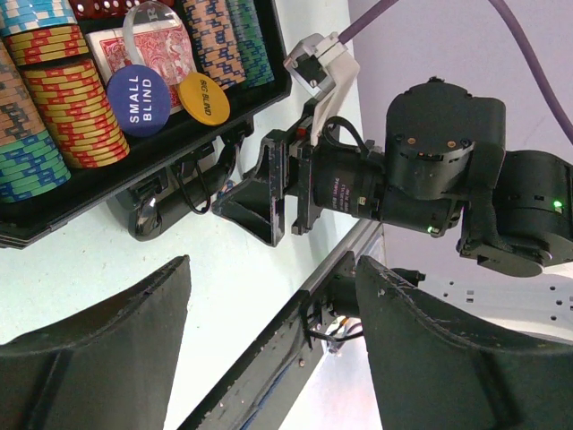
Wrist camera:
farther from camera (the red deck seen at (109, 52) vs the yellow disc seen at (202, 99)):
the yellow disc
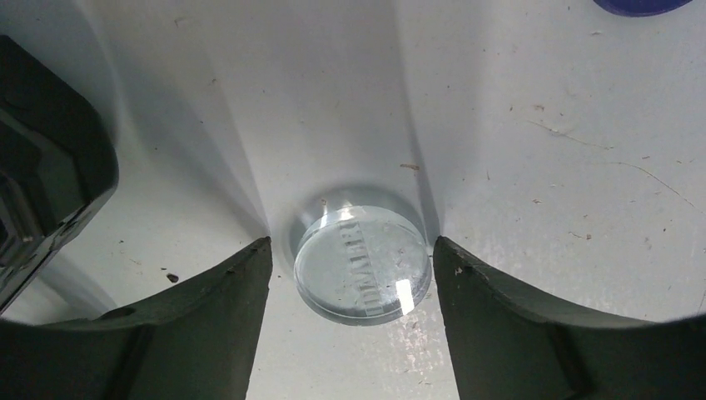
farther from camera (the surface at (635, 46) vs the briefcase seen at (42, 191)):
the surface at (635, 46)
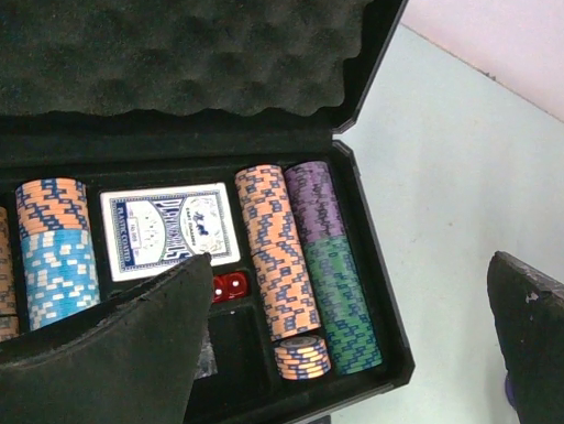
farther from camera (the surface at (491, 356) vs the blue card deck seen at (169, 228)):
the surface at (491, 356)
